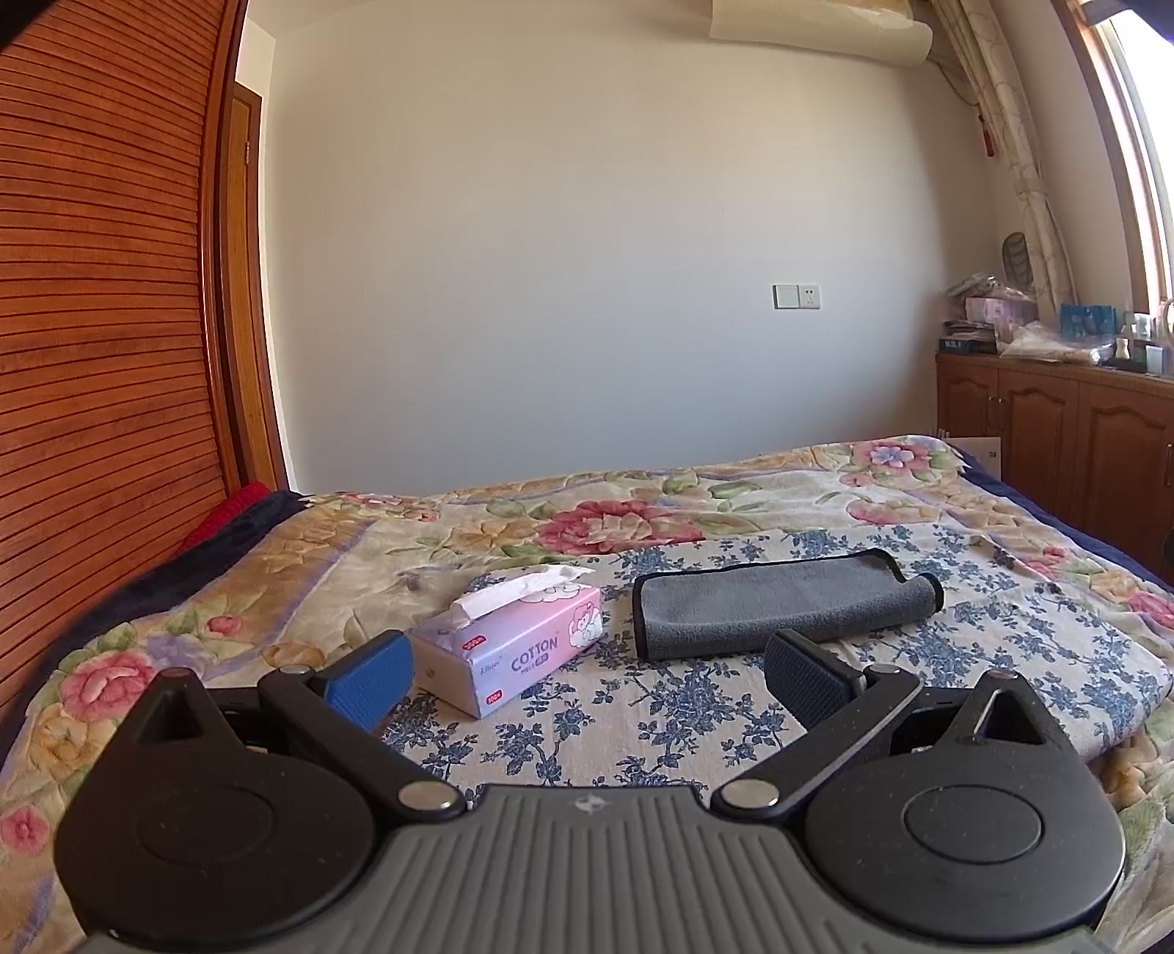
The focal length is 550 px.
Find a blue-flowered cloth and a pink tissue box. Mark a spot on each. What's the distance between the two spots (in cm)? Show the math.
Blue-flowered cloth: pixel (661, 705), depth ≈ 39.1 cm
Pink tissue box: pixel (514, 646), depth ≈ 40.9 cm
Offset across the image ≈ 11.9 cm
Depth offset = 40.9 - 39.1 = 1.8 cm
Distance = √(offset across the image² + depth offset²) = √(11.9² + 1.8²) = 12.0 cm
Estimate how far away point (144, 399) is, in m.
0.639
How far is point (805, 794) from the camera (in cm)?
6.0
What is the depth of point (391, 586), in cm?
71.9
